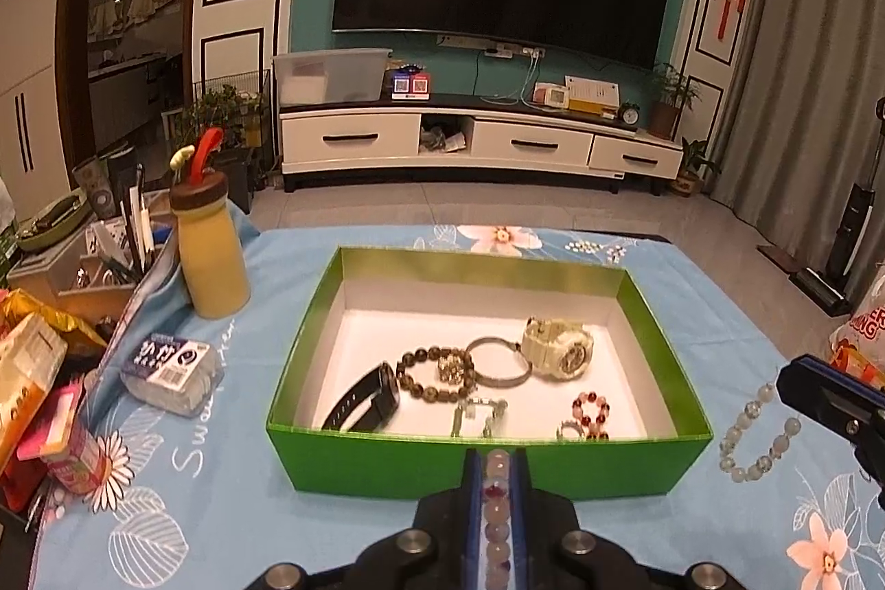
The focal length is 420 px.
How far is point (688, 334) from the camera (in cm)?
45.5
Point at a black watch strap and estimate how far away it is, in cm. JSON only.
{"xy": [369, 386], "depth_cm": 30.7}
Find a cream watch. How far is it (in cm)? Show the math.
Pixel: (555, 346)
Opposite edges: (521, 342), (592, 355)
Span in the image = √((592 − 521)² + (355 − 342)²) = 72 px
True span ≈ 6.3 cm
Distance from the camera = focal length × true span ÷ span in the image = 420 × 6.3 ÷ 72 = 36.8 cm
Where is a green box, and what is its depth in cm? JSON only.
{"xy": [399, 467], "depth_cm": 23.4}
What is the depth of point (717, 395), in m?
0.385
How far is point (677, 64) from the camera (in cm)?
188.6
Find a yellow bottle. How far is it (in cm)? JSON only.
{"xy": [212, 259], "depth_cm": 33.4}
